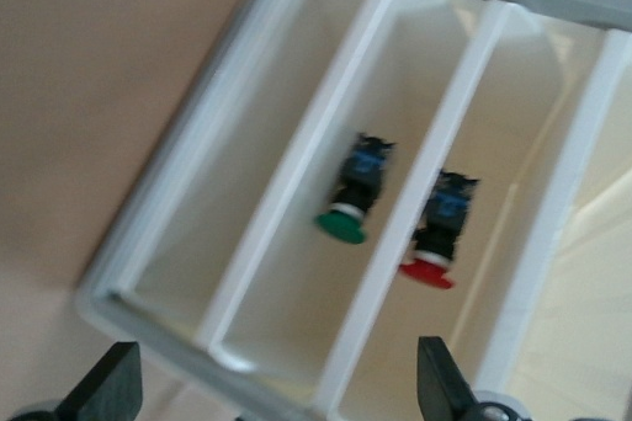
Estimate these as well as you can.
Sideways and up-down adjustment to point the claw at the green-capped button near (352, 192), in meters? Leave out the unit. Use signs: + is left and up.
-0.038, 0.032
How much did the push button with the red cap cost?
The photo can't tell us what the red-capped button cost.
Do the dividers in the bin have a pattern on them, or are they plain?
The dividers look plain, with no visible pattern.
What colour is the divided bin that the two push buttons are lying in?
White or off-white
